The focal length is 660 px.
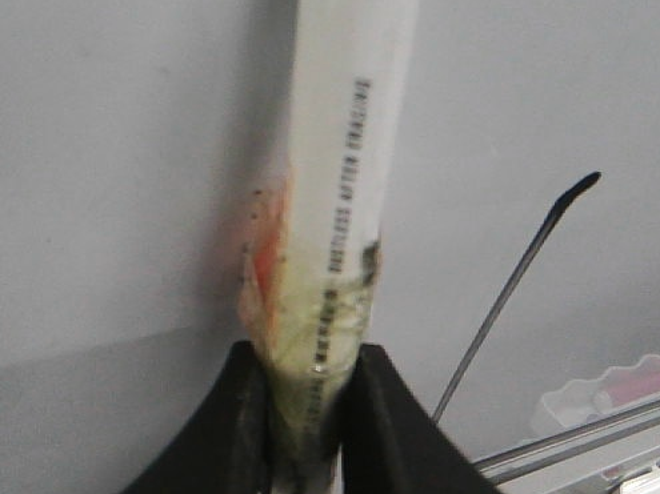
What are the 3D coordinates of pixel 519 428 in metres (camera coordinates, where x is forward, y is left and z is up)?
(0.259, -0.072, -0.069)

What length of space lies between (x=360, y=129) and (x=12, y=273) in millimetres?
59

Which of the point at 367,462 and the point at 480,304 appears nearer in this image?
the point at 367,462

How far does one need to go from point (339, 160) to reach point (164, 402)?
0.263 ft

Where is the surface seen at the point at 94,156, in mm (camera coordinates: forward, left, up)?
(93, 34, 13)

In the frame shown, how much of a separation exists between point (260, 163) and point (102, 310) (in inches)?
1.54

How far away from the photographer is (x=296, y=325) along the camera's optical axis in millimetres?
101

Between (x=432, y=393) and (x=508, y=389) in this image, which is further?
(x=508, y=389)

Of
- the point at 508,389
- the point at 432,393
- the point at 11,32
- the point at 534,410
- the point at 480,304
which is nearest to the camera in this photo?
the point at 11,32

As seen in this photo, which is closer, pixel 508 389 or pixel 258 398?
pixel 258 398

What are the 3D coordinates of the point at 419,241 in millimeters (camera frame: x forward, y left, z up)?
(144, -19, 1)

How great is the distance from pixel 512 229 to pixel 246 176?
7.5 cm

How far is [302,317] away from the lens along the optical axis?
100mm

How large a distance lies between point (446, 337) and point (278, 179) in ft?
0.289

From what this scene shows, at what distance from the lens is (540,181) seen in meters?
0.147

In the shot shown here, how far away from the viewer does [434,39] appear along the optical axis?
0.345ft

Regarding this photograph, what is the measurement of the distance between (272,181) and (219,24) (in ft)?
0.101

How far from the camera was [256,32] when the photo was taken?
0.295 feet

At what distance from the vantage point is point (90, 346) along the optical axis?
121mm

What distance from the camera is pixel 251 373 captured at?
10.0cm

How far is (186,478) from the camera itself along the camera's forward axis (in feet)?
0.243

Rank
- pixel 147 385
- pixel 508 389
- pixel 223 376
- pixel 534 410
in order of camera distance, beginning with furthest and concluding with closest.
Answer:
pixel 534 410 > pixel 508 389 > pixel 147 385 > pixel 223 376

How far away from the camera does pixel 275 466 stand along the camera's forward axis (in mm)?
111
